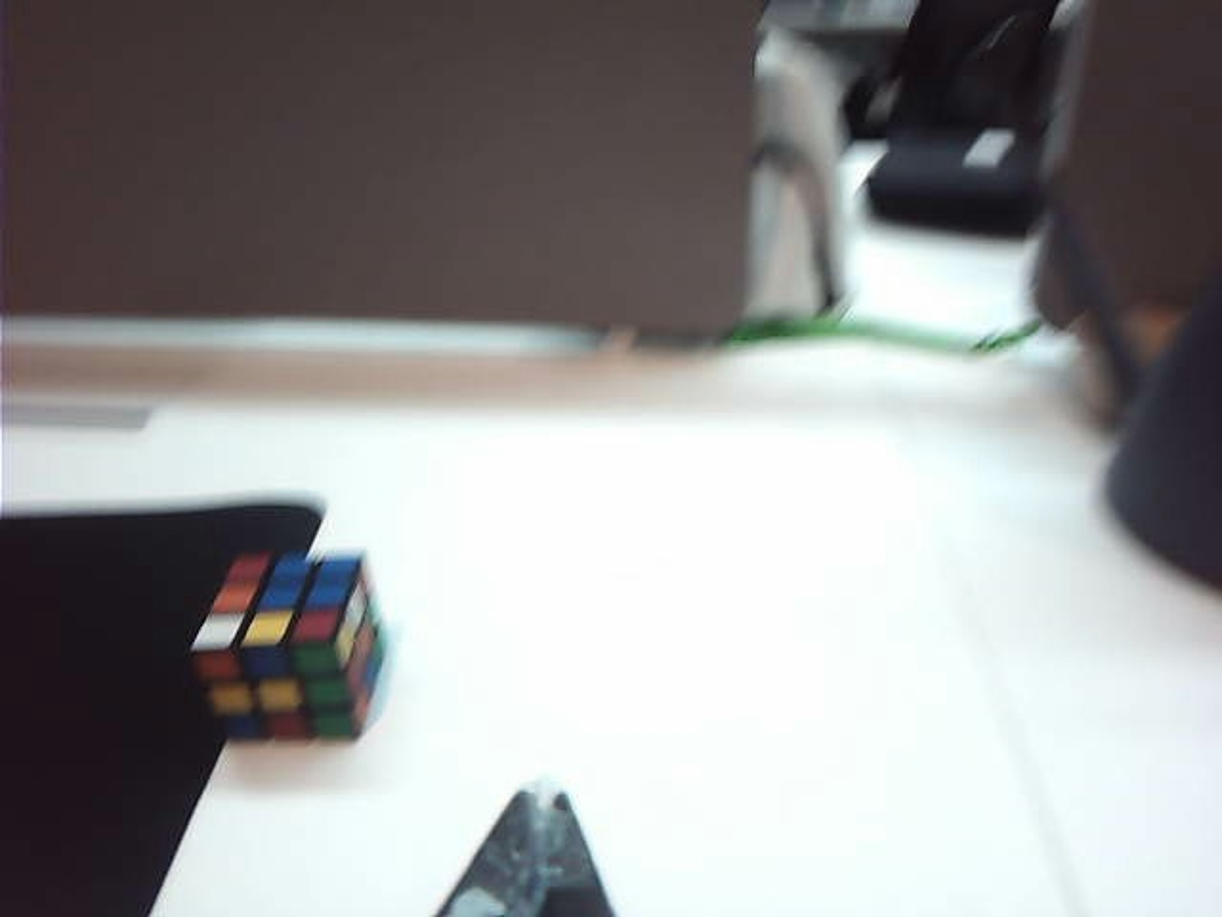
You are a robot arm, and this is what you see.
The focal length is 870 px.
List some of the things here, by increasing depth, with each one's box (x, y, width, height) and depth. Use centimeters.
1. rubik's cube: [191, 554, 193, 185]; 34.0 cm
2. black mat: [0, 506, 321, 409]; 36.5 cm
3. black cylindrical object: [1107, 283, 115, 303]; 45.6 cm
4. green cable: [726, 315, 317, 40]; 71.3 cm

